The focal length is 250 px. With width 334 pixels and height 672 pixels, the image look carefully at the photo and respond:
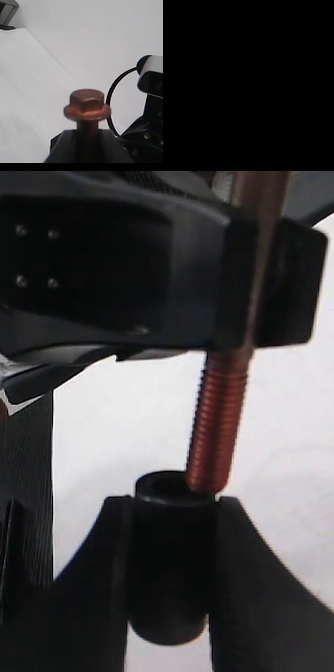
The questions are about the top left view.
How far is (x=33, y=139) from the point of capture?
458 mm

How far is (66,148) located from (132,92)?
643 millimetres

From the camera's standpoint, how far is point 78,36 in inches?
29.72

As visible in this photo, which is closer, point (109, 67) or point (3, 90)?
point (3, 90)

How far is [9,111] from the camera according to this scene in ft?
1.552

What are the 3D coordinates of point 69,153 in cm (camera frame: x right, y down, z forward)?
(-0.4, 2.6, 9.2)

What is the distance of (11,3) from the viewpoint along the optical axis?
0.782m

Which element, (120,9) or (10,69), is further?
(120,9)

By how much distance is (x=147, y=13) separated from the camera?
2.198 ft

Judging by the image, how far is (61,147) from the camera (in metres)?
0.096

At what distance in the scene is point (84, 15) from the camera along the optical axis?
0.737m

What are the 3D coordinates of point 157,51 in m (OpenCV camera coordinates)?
(0.203, -0.080, 0.677)

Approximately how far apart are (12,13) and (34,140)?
501 millimetres

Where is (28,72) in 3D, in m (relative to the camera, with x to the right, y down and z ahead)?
(-0.132, -0.022, 0.629)

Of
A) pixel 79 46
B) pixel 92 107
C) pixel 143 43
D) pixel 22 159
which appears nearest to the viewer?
pixel 92 107

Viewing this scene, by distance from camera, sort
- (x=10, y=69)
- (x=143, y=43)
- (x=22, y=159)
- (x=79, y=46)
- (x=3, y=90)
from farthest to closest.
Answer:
(x=79, y=46) → (x=143, y=43) → (x=10, y=69) → (x=3, y=90) → (x=22, y=159)

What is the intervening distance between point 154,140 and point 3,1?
0.698 meters

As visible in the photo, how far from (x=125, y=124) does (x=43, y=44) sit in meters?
0.353

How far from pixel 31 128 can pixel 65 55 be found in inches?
13.86

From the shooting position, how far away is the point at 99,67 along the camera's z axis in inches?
29.32

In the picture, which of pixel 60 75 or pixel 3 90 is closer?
pixel 3 90

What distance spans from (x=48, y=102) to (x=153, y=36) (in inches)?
12.84

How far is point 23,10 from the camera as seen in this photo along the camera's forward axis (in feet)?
2.680
